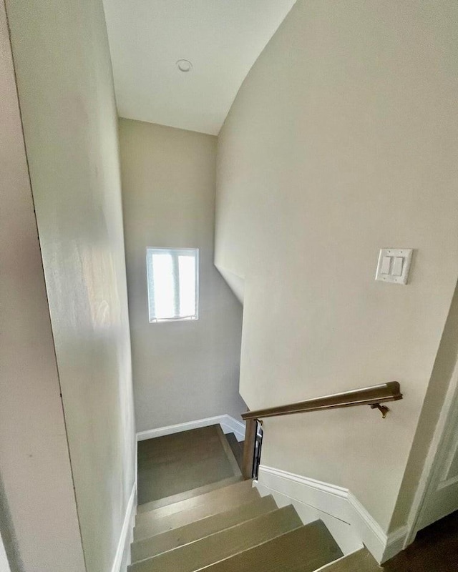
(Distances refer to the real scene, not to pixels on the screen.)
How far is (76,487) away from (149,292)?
8.18ft

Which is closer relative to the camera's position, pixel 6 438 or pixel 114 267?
pixel 6 438

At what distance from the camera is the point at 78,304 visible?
65 centimetres

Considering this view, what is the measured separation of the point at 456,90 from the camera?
1.94 feet

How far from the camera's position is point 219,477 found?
2.81 metres

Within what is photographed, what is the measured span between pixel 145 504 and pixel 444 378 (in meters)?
3.05

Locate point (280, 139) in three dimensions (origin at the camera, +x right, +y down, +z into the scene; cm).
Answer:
(34, -96, 141)

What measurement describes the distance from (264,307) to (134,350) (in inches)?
83.1

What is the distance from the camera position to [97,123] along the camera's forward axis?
42.8 inches

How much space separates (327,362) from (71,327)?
1.11m

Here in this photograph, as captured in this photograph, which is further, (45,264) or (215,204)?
(215,204)

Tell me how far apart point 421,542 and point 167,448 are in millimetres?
3082

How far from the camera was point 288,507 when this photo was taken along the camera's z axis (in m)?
1.40

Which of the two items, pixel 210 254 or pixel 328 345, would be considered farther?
pixel 210 254

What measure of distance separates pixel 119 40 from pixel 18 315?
218 centimetres

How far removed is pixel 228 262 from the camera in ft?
7.97

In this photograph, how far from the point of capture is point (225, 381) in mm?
3527

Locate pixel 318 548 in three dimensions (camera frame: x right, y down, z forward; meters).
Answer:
(0.44, 1.29, 1.07)

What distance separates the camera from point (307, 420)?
1307 mm

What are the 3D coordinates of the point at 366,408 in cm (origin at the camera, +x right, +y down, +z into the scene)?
(59, 52, 92)

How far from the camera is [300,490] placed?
1333 mm

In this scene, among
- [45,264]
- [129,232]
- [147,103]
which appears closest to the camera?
[45,264]

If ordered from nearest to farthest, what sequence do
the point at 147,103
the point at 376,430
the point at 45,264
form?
the point at 45,264, the point at 376,430, the point at 147,103
